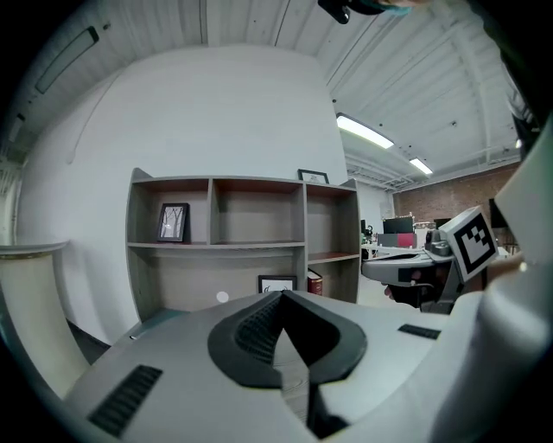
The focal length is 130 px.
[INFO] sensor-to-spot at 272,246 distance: 397 mm
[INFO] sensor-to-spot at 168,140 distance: 443 mm
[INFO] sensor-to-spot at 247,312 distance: 68 mm
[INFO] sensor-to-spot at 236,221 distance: 501 mm
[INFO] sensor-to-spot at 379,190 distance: 3888 mm
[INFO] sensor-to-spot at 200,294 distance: 442 mm
